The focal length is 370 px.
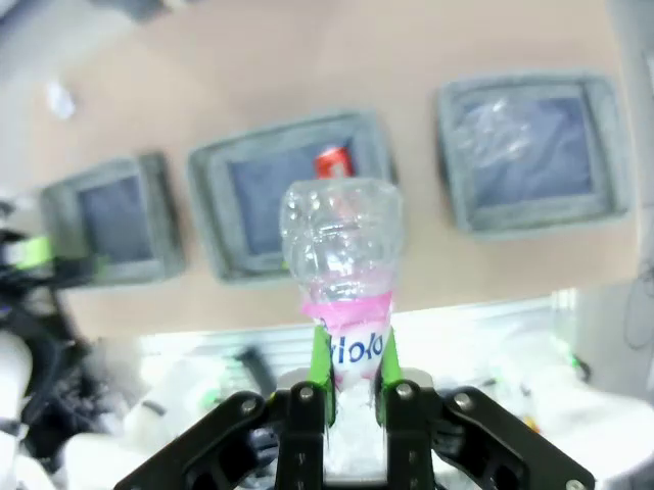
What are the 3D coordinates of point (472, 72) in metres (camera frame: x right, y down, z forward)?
(0.223, -0.276, 0.490)

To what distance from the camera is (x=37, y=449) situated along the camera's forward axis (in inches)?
66.95

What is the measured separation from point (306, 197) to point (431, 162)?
46.0 centimetres

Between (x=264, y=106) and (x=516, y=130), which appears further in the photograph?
(x=264, y=106)

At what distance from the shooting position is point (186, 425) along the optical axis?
2.503 feet

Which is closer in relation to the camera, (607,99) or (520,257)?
(607,99)

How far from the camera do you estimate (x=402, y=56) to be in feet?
1.646

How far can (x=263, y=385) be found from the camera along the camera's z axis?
0.816 m

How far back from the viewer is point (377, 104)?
527mm

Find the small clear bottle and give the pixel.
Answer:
(341,239)

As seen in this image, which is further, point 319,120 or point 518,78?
point 319,120

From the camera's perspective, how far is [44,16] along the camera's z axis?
1.364 meters

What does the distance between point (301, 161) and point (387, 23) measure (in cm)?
25.7

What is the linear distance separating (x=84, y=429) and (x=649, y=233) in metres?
3.534

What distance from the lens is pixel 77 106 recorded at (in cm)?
60.7

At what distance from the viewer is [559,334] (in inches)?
28.03

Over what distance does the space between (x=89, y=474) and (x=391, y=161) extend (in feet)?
2.498

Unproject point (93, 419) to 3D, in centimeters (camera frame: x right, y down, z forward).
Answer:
(-158.9, 112.2, 206.5)
